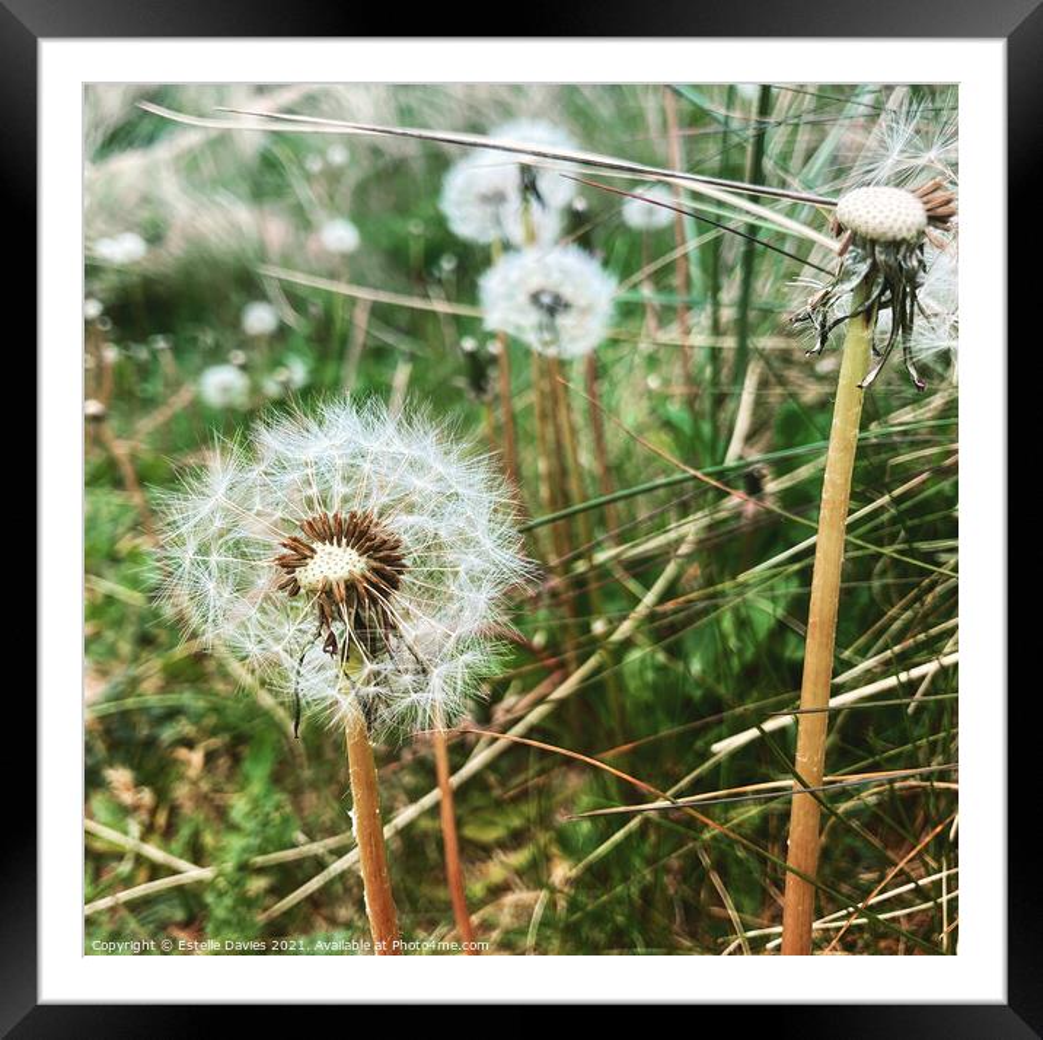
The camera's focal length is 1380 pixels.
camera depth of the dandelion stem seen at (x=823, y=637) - 15.3 cm
